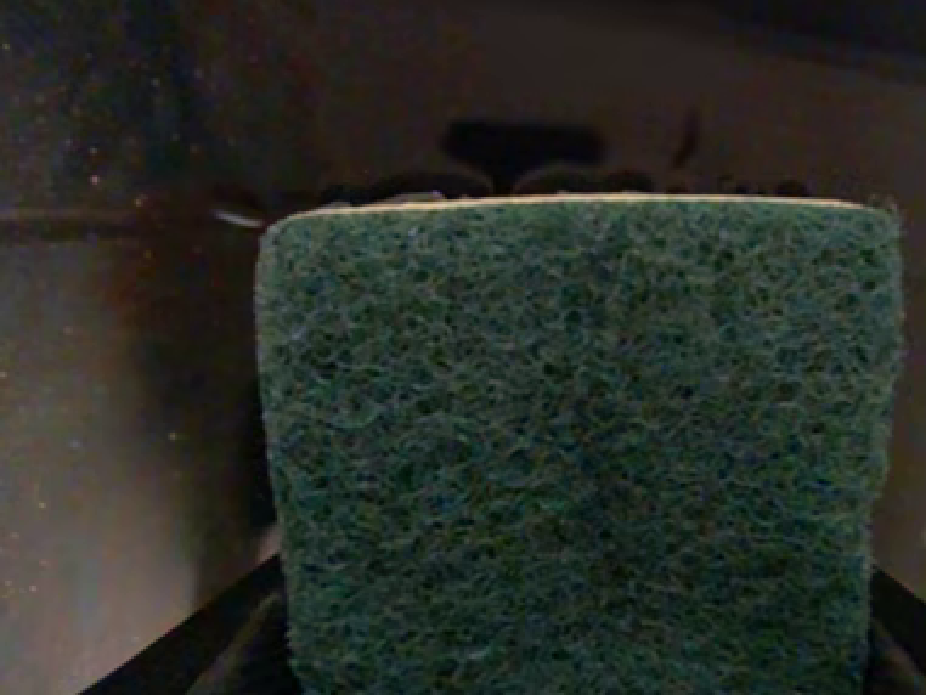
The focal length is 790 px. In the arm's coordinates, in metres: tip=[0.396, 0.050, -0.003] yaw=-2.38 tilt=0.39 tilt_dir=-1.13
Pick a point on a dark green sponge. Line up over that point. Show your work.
Dark green sponge: pixel (577, 373)
Going straight down, the gripper lands at: (559, 577)
Offset right in the picture ~ -0.002 m
Offset up in the picture ~ 0.030 m
Picture right, in the arm's axes = (cos(yaw), sin(yaw)) = (cos(-2.38), sin(-2.38)) = (-0.724, -0.690)
Picture up, in the arm's axes = (-sin(yaw), cos(yaw)) = (0.690, -0.724)
Move = offset right * picture right + offset up * picture up = -0.002 * (-0.724, -0.690) + 0.030 * (0.690, -0.724) = (0.022, -0.020) m
Goal = tip + move = (0.396, 0.050) + (0.022, -0.020) = (0.418, 0.030) m
Distance to move = sqrt(0.022**2 + (-0.020)**2) = 0.030 m
Lined up to begin with (within 0.02 m)? 0.030 >= 0.02, so no
